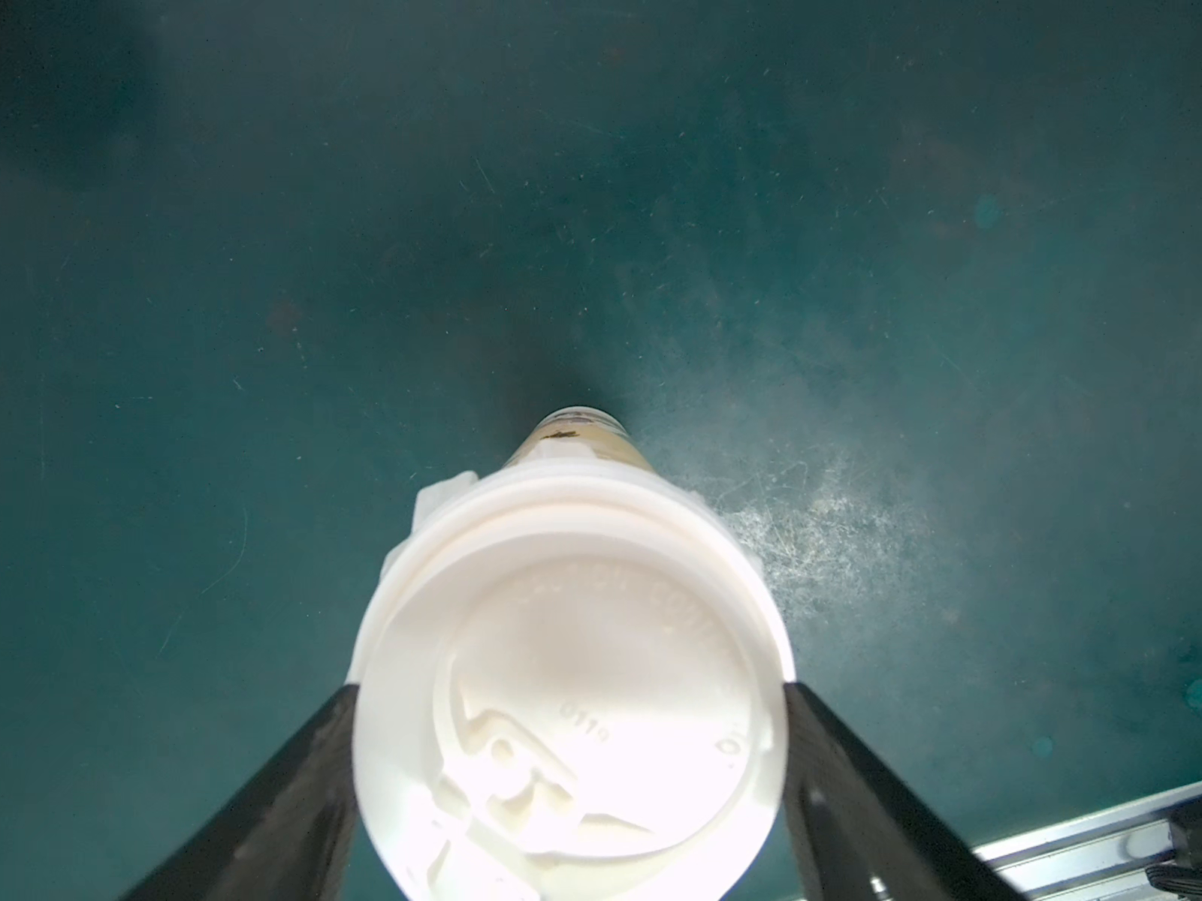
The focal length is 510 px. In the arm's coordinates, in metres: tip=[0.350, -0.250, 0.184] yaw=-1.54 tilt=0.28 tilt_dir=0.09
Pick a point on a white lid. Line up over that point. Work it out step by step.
White lid: pixel (575, 655)
Going straight down, the gripper lands at: (571, 723)
Gap right in the image ≈ 0.000 m
Gap up in the image ≈ 0.015 m
Image right, in the arm's axes = (cos(yaw), sin(yaw)) = (cos(-1.54), sin(-1.54)) = (0.031, -1.000)
Image up, in the arm's axes = (-sin(yaw), cos(yaw)) = (1.000, 0.031)
Move = gap right × image right + gap up × image up = 0.000 × (0.031, -1.000) + 0.015 × (1.000, 0.031) = (0.015, 0.000) m
Target = tip + move = (0.350, -0.250) + (0.015, 0.000) = (0.365, -0.250) m
Distance to move = √(0.015² + 0.000²) = 0.015 m
Lined up to begin with (within 0.02 m)? 0.015 < 0.02, so yes
